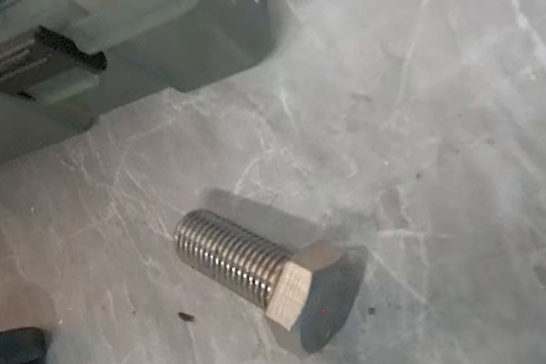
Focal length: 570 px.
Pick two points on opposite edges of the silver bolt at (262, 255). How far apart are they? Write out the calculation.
True size ~ 4.7 cm
Edge pixels: (210, 211), (342, 324)
Size in pixels = sqrt((342 - 210)**2 + (324 - 211)**2) = 174 px
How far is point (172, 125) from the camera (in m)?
0.180
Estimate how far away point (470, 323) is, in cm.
13.4
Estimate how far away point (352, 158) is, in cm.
15.2
